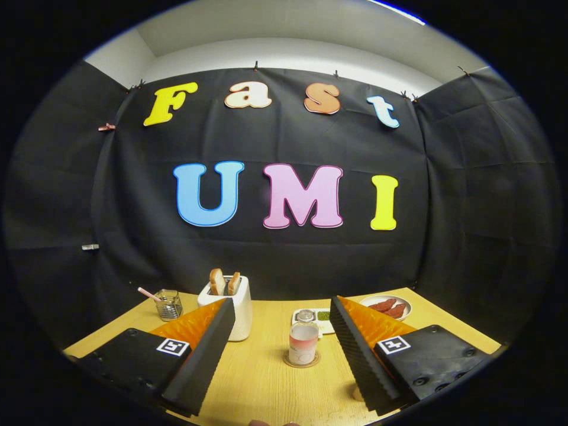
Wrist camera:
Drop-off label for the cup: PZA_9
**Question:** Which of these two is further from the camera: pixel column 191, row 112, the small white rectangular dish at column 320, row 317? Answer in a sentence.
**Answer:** Comparing pixel column 191, row 112 with the small white rectangular dish at column 320, row 317, the object at greater depth is pixel column 191, row 112.

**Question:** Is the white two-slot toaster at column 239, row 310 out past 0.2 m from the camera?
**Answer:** yes

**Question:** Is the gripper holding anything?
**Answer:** No, the gripper's jaws are open and not holding anything.

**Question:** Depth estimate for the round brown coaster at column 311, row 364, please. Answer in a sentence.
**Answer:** The distance between the lens and the round brown coaster at column 311, row 364 is 0.297 m.

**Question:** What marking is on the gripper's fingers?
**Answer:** Each finger has a square black-and-white marker tag on it.

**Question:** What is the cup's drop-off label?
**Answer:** The cup's drop-off label is PZA_9.

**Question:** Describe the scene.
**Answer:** A wide-angle view shows an open gripper over a light wooden table with a white toaster holding bread, a cup, a sectioned dish, a plate of reddish food and a small wire-like container. Behind the table, black cloth covers the walls. Large colorful letters are attached to the cloth.

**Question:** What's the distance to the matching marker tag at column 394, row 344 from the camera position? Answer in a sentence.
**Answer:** From the lens, the matching marker tag at column 394, row 344 is about 0.056 m away.

